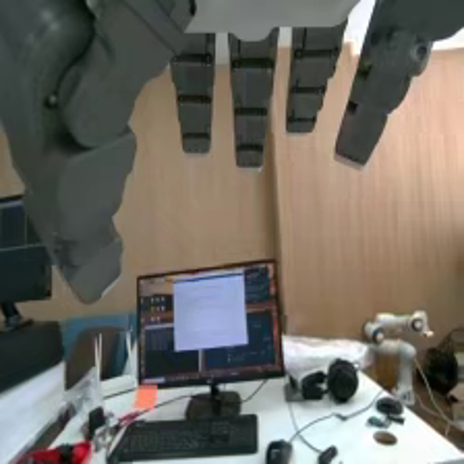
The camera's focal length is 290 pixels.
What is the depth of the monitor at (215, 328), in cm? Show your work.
True size ≈ 52.8 cm
Endpoints: (139, 332), (280, 326)
Size in pixels = √((280 − 139)² + (332 − 326)²) = 141 px
Distance = focal length × true size ÷ size in pixels = 290 × 52.8 ÷ 141 = 108.6 cm
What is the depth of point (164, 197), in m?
2.634
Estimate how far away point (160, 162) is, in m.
2.647
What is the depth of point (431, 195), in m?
2.721
